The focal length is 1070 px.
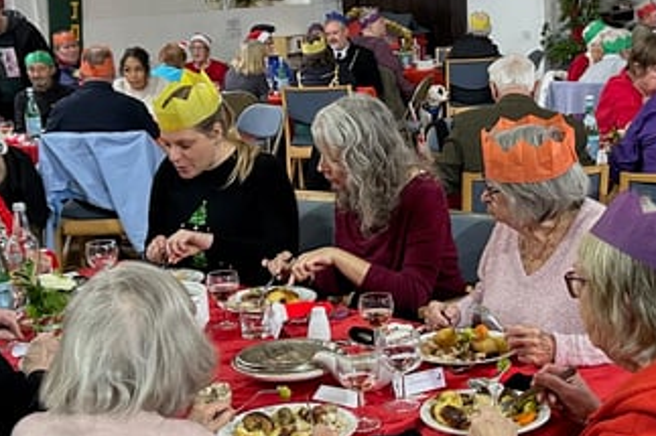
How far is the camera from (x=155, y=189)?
351 centimetres

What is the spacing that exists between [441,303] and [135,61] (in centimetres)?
484

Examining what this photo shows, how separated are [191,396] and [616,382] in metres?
0.92

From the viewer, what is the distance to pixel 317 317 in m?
2.46

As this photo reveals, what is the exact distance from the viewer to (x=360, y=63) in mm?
7896

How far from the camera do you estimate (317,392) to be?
2.13m

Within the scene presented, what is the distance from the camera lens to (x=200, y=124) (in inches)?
130

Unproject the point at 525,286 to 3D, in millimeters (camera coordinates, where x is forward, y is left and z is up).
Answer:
(2550, -473, -166)

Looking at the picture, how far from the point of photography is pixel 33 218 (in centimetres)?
499

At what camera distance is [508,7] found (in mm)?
11236

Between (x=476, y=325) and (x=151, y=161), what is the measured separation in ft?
10.5

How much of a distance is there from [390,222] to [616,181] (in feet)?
5.31

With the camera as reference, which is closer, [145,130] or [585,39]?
[145,130]

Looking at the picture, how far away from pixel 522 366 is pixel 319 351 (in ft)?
1.41

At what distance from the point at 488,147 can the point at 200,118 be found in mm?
1090

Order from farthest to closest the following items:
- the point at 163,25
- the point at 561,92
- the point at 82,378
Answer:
the point at 163,25 → the point at 561,92 → the point at 82,378

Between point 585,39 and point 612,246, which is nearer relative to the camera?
point 612,246

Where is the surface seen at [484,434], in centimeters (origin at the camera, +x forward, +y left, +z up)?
(183, -27, -37)

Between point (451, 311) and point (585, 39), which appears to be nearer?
point (451, 311)

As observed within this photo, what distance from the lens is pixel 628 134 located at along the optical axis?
4.09 metres

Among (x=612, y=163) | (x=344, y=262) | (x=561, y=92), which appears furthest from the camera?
(x=561, y=92)

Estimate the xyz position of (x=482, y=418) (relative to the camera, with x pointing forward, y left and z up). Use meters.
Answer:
(1.87, -0.27, -0.35)

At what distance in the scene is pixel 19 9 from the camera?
8.98 m
